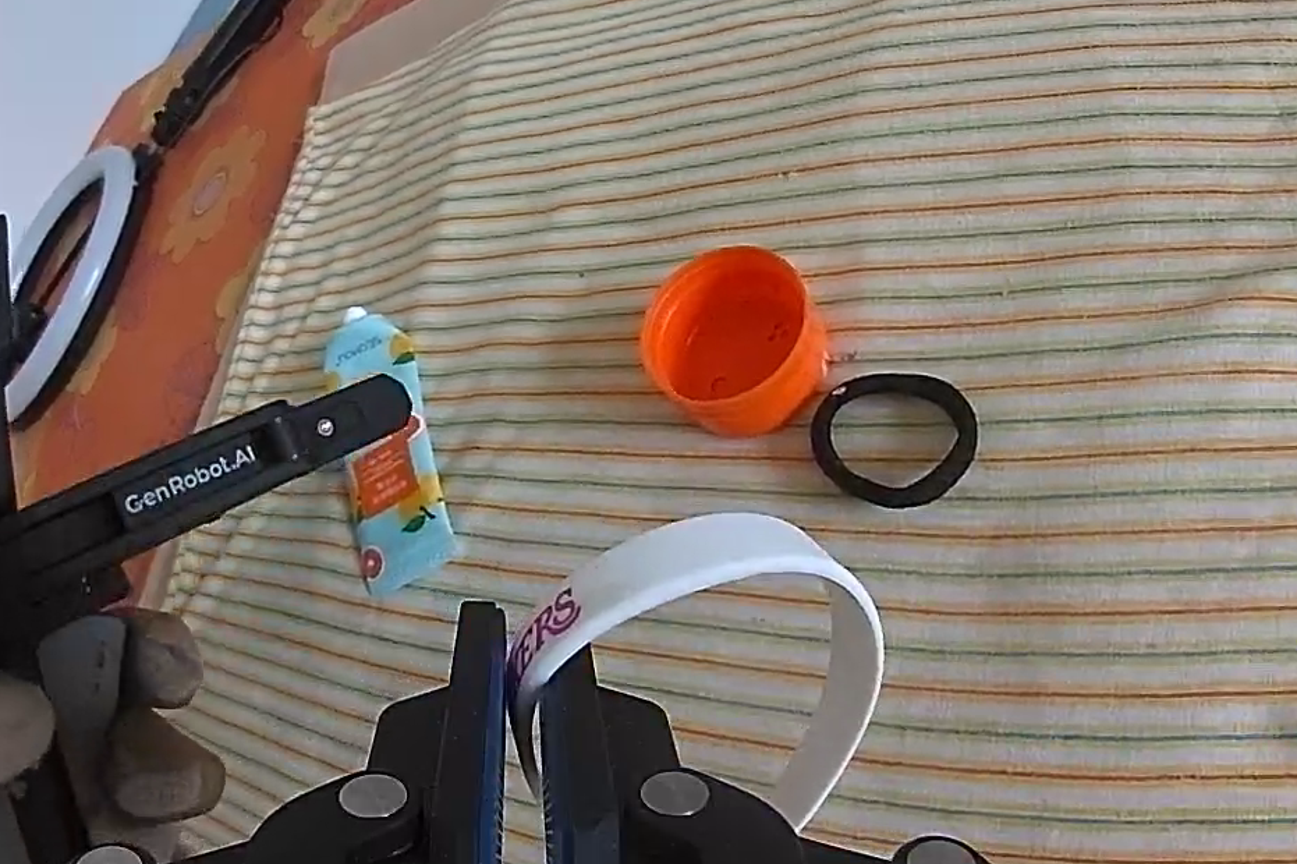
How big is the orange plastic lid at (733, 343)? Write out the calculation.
Physical size ≈ 4.7 cm
Endpoints: (675, 401), (801, 276)
Size in the image = √((801 - 675)² + (401 - 276)²) = 177 px
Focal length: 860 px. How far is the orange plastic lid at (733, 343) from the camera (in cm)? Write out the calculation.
Distance from the camera = focal length · physical size / size in the image = 860 · 4.7 / 177 = 22.8 cm
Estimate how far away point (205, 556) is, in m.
0.34
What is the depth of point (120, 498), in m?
0.17
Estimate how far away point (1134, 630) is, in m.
0.14
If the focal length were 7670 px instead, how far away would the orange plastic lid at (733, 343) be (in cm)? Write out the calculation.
Distance from the camera = focal length · physical size / size in the image = 7670 · 4.7 / 177 = 203.7 cm
